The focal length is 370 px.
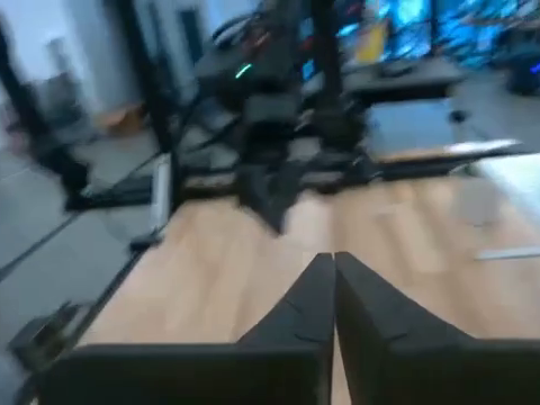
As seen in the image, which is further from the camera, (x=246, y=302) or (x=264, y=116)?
(x=246, y=302)

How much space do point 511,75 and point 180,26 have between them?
12.392 feet

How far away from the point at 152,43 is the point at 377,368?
738mm

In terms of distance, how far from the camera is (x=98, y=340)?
0.459 metres

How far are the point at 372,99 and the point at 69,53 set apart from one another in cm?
426.3

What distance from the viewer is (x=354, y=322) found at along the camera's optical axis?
7.6cm

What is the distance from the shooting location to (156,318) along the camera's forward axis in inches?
18.73

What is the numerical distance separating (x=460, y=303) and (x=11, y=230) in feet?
10.683

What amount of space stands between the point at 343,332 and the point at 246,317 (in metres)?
0.381

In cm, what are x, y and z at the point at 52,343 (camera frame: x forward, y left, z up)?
(42.4, 24.1, -15.7)

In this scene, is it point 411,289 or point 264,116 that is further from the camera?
point 411,289

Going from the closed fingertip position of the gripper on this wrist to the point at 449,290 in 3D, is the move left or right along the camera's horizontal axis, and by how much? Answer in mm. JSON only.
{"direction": "right", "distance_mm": 198}

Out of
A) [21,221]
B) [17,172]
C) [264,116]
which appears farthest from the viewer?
[17,172]

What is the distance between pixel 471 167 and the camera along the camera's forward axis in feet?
1.790

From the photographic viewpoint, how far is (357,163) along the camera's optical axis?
0.764 metres

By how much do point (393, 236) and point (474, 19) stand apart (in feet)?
15.741

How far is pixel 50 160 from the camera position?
2.592 feet

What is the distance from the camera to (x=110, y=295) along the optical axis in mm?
539

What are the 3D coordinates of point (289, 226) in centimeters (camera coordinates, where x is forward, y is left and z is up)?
(63.2, -3.6, -4.2)

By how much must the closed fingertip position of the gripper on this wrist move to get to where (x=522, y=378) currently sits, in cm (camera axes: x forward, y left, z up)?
(-7.5, -0.5, 0.2)

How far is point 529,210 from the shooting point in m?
0.316

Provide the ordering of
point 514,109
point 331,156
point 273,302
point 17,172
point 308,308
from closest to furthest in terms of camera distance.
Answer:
point 308,308, point 331,156, point 273,302, point 514,109, point 17,172

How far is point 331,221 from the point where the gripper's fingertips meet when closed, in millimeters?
523

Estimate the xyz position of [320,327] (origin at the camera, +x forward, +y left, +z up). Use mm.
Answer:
(62, -9, -21)

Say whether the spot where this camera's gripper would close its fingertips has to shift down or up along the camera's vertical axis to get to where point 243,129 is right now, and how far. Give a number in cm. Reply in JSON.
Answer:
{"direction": "up", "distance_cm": 9.9}

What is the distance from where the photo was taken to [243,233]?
0.638 m

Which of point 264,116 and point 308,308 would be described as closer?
point 308,308
